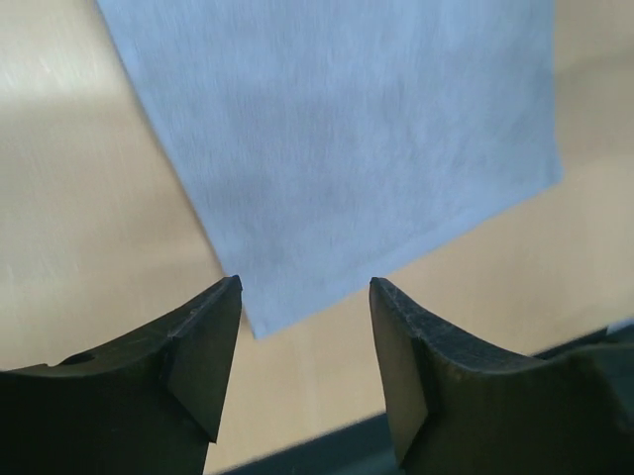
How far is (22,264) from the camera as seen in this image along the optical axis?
192 mm

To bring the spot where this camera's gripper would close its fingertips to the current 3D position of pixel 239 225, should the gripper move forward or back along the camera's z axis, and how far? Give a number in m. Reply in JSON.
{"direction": "forward", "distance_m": 0.078}

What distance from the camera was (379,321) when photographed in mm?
127

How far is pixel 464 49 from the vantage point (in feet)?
0.823

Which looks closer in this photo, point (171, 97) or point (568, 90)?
point (171, 97)

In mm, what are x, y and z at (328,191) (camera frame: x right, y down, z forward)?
(5, -32, 242)

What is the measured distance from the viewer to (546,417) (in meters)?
0.041

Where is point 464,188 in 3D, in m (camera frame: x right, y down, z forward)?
(0.104, -0.039, 0.279)

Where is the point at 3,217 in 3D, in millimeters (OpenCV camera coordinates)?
(-152, -12, 184)

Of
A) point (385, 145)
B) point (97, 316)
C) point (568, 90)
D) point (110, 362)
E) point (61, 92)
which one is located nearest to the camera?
point (110, 362)

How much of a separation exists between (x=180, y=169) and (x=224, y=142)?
0.091ft

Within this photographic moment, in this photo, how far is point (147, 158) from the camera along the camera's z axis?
20.0cm

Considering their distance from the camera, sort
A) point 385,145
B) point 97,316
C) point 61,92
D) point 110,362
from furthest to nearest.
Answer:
point 385,145
point 97,316
point 61,92
point 110,362

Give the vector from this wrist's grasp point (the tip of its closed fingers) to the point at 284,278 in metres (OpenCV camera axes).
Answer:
(-0.016, 0.006, 0.098)

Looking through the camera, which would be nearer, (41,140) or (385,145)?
(41,140)

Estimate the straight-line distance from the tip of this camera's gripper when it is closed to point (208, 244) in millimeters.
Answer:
96

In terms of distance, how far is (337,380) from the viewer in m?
0.289

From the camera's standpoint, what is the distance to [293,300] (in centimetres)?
25.5

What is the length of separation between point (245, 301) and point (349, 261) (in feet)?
0.241

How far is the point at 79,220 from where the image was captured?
196 millimetres

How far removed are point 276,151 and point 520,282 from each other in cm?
24.6

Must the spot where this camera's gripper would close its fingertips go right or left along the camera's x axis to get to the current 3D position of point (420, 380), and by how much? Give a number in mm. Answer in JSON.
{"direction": "right", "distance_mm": 26}

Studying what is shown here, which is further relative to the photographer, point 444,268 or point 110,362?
point 444,268

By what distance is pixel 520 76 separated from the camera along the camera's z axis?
27.6 centimetres

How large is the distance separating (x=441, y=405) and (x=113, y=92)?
199mm

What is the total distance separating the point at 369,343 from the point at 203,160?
177 millimetres

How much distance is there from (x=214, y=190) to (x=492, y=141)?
0.657ft
